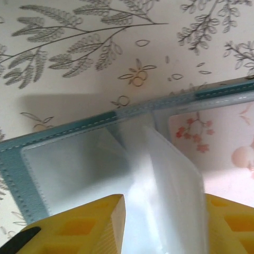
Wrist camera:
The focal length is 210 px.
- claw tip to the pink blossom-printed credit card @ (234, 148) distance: 50mm
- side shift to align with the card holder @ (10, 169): Left by 92mm
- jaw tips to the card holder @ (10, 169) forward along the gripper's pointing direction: 32mm
